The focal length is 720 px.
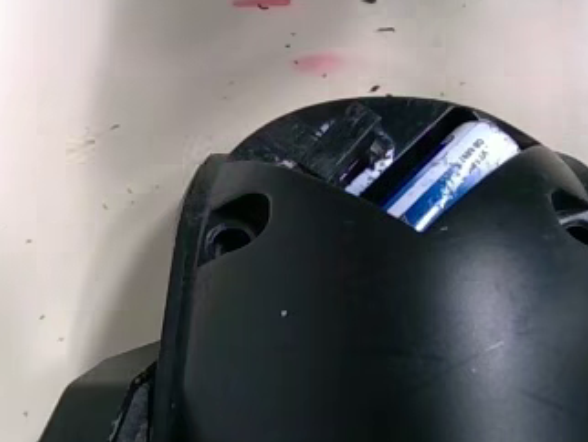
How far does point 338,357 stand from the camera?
2.96 inches

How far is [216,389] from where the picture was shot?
75 millimetres

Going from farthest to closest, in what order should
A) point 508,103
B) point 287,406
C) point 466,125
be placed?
point 508,103
point 466,125
point 287,406

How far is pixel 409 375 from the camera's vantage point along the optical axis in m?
0.074

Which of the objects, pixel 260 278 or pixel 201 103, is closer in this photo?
pixel 260 278

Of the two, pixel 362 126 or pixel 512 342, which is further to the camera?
pixel 362 126

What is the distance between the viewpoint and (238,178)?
95 mm

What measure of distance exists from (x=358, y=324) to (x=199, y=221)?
2.6cm

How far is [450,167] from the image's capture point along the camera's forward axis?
0.307 ft

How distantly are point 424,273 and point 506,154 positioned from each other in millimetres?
26

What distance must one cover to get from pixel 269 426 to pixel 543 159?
54mm

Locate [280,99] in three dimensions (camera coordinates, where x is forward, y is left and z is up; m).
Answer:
(0.128, 0.002, 0.021)

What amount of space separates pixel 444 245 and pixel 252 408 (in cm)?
2.9

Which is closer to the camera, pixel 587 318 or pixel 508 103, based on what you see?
pixel 587 318

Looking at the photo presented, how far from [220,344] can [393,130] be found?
0.040 m

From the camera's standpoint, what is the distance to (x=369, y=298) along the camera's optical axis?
0.259 feet

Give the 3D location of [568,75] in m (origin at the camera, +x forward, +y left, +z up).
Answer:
(0.128, -0.049, 0.026)

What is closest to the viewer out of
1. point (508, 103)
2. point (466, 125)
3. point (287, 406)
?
point (287, 406)

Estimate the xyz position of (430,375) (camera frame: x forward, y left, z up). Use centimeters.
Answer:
(7.4, -1.4, -1.6)

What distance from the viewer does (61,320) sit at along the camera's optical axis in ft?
0.345

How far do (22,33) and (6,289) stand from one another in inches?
2.17

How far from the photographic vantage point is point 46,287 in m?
0.109

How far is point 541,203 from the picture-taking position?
0.090 metres
